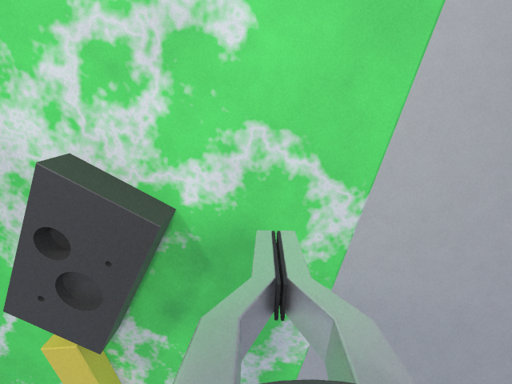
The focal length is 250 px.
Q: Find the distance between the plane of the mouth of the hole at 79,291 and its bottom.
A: 7 millimeters.
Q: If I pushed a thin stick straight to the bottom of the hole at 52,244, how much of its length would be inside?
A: 13 millimeters.
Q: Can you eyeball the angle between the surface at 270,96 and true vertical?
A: 90 degrees.
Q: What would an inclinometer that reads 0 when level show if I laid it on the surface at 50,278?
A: 0 degrees.
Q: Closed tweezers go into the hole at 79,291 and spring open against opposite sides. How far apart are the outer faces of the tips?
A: 34 millimeters.
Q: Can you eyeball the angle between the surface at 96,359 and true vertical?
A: 0 degrees.
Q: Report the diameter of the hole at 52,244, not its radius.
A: 25 millimeters.
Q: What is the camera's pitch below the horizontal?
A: 69 degrees.
